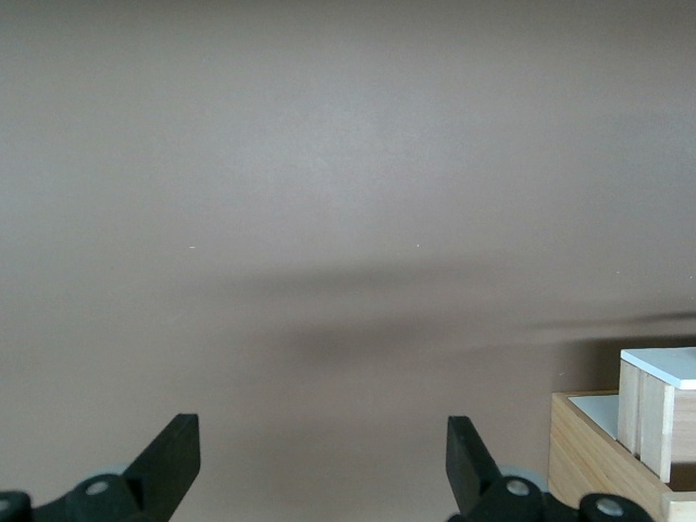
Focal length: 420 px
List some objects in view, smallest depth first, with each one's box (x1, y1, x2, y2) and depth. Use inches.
wooden box: [618, 348, 696, 483], 15.4 in
wooden box: [548, 394, 696, 522], 19.0 in

